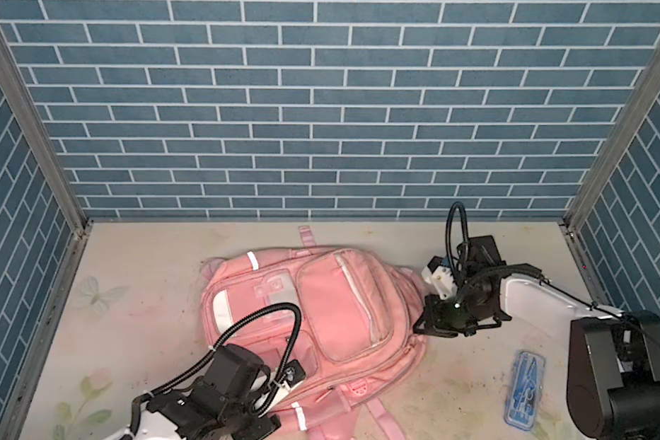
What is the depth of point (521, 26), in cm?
91.9
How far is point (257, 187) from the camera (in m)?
1.207
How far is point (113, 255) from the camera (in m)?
1.173
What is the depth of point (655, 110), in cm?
100.5
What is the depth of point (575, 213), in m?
1.241
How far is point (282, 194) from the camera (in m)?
1.224
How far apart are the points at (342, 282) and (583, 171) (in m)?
0.637
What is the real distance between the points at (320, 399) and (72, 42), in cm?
77.2
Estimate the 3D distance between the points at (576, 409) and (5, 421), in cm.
95.2
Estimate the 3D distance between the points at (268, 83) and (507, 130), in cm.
50.4
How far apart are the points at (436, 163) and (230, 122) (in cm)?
45.4
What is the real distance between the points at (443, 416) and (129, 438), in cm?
58.2
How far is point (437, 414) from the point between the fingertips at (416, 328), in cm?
16.0
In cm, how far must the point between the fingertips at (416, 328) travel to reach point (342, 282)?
16.5
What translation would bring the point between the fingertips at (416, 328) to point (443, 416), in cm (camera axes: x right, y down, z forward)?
3.5, 15.0, -6.0
